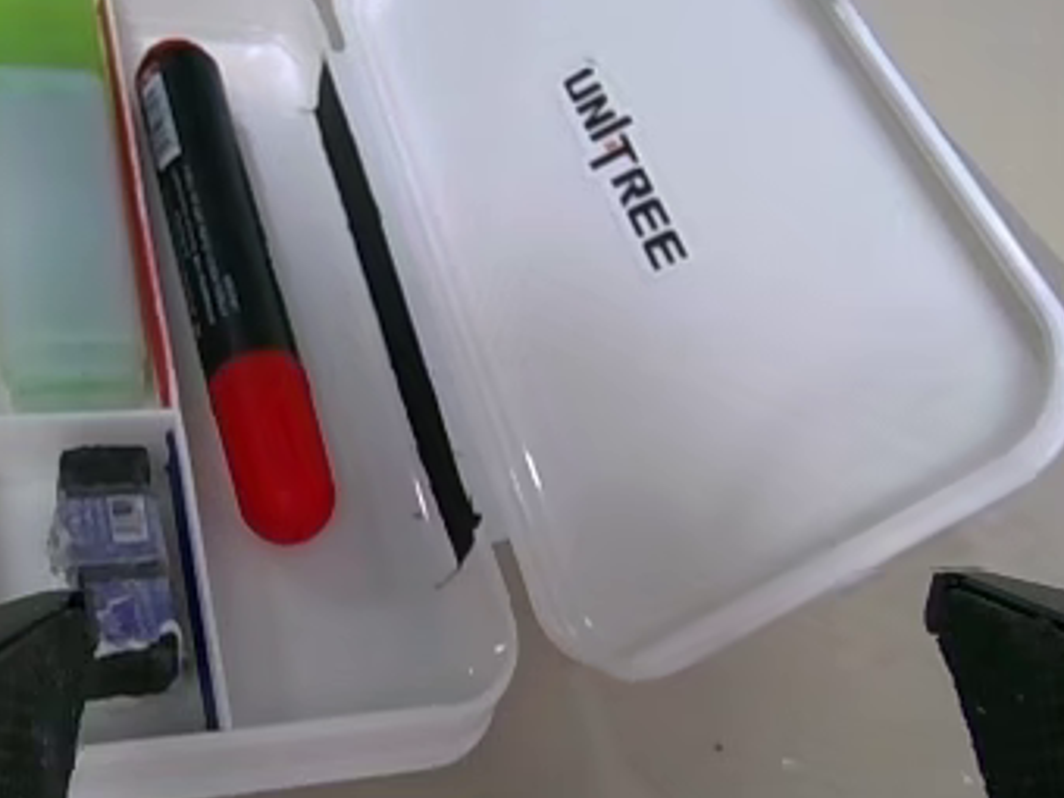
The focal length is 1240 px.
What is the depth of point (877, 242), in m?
0.180
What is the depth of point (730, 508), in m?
0.185
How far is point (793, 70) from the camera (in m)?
0.196
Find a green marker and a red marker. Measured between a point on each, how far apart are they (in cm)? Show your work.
Green marker: at (48, 179), depth ≈ 24.4 cm
Red marker: at (223, 283), depth ≈ 22.6 cm
Gap across the image ≈ 4.5 cm
Depth gap = 24.4 − 22.6 = 1.8 cm
Distance = √(gap across the image² + depth gap²) = √(4.5² + 1.8²) = 4.8 cm
